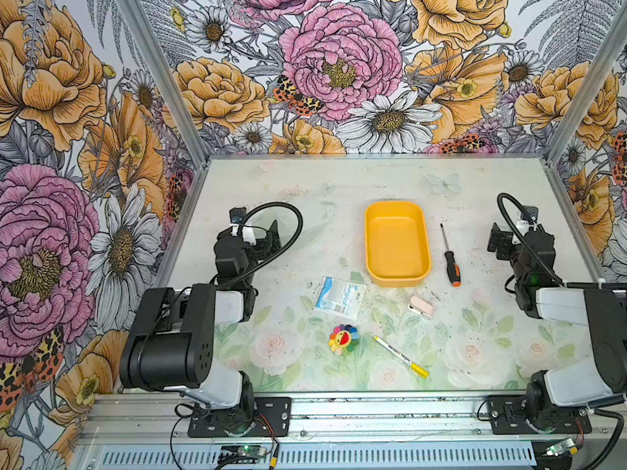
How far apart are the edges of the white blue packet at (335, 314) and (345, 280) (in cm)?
8.7
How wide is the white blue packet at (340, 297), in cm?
10.9
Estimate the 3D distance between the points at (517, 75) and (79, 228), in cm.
113.5
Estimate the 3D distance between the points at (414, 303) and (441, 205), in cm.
34.0
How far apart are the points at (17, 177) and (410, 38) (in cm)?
87.1
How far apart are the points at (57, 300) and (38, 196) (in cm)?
19.7
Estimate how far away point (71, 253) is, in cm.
71.6
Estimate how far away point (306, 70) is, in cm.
103.6
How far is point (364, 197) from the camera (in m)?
1.135
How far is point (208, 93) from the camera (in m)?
1.088
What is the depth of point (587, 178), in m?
1.100
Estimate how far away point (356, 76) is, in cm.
105.2
